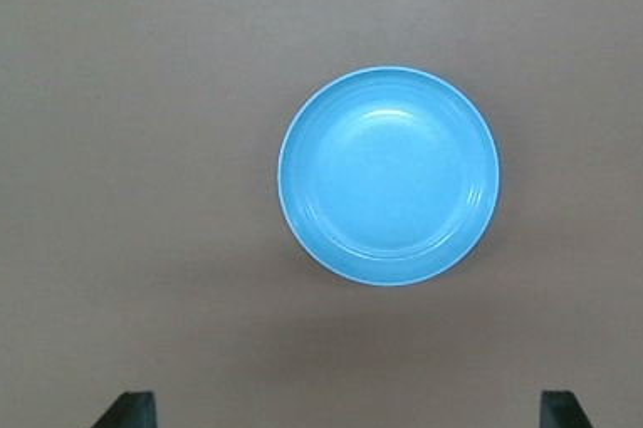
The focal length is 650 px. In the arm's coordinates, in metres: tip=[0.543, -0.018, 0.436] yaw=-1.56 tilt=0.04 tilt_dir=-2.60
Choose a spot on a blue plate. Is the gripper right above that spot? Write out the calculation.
Blue plate: pixel (388, 161)
Where the gripper would land: (369, 168)
Offset right in the image: about 0.018 m
Offset up in the image: about 0.006 m
Image right, in the arm's axes = (cos(yaw), sin(yaw)) = (cos(-1.56), sin(-1.56)) = (0.011, -1.000)
Image up, in the arm's axes = (-sin(yaw), cos(yaw)) = (1.000, 0.011)
Move = offset right * image right + offset up * image up = 0.018 * (0.011, -1.000) + 0.006 * (1.000, 0.011) = (0.006, -0.018) m
Target = tip + move = (0.543, -0.018) + (0.006, -0.018) = (0.549, -0.036) m
Length of the move = sqrt(0.006^2 + (-0.018)^2) = 0.019 m
Lined up (within 0.02 m)? 0.019 < 0.02, so yes
